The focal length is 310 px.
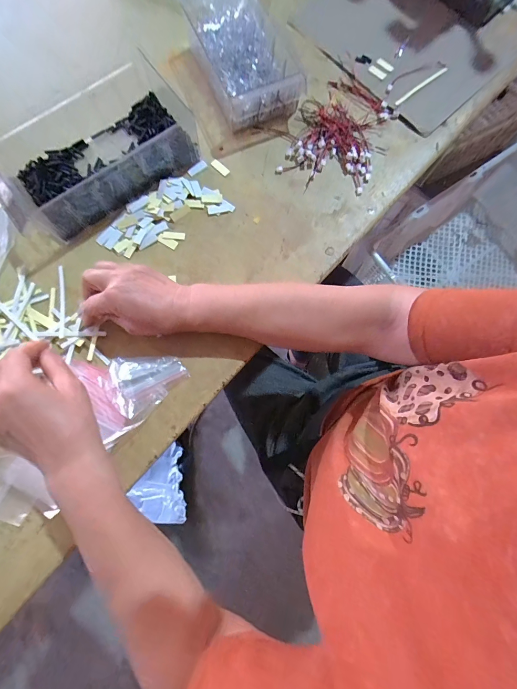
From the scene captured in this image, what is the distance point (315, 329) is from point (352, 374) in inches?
8.60

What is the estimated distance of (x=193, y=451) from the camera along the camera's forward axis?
102.4cm

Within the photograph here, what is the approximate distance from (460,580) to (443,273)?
833 millimetres

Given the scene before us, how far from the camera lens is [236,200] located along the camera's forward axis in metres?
0.406

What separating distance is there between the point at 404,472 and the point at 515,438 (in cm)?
7.7

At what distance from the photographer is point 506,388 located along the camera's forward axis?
9.02 inches

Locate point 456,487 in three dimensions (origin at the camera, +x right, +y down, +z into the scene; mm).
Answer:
(130, 94, 201)

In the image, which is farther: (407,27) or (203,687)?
(407,27)

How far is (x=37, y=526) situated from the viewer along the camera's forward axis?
0.334 m

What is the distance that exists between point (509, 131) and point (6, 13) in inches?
58.50

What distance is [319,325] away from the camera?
33.4 centimetres

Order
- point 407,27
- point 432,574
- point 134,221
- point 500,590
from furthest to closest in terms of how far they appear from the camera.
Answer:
point 407,27 → point 134,221 → point 432,574 → point 500,590

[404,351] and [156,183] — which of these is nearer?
[404,351]

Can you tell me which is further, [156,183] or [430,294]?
[156,183]

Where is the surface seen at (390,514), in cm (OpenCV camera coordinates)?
(10.3, 13.3, 23.9)

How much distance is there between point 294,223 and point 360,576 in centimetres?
37.7

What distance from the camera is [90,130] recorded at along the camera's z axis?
42.1 centimetres

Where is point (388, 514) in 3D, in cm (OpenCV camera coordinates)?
(10.2, 13.4, 24.0)

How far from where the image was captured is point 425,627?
0.549 ft

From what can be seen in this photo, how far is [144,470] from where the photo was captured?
34.7cm

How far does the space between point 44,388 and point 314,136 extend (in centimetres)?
44.9

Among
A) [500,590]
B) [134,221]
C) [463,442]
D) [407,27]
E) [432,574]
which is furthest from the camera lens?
[407,27]

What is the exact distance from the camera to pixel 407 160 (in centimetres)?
42.6
